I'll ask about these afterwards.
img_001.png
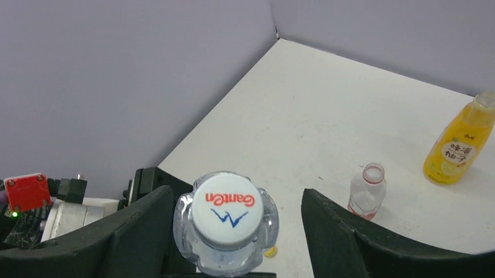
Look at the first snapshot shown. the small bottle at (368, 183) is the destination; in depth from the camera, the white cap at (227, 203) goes farther
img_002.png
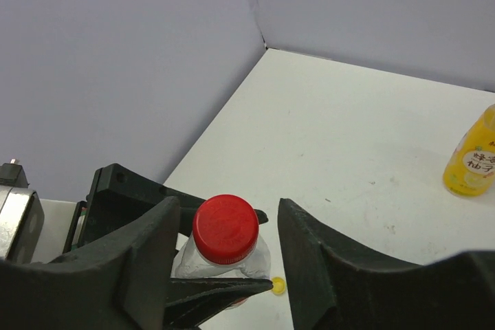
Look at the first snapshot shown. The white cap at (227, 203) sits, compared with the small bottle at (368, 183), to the left in the photo.
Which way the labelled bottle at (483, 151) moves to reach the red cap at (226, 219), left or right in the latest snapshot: left.
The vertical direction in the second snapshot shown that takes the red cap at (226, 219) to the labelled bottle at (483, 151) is up.
